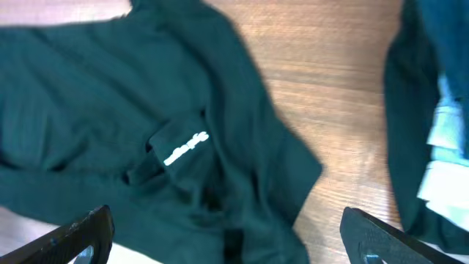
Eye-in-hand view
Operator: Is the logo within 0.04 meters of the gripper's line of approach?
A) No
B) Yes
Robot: A
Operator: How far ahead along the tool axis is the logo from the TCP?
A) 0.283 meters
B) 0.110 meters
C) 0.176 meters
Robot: C
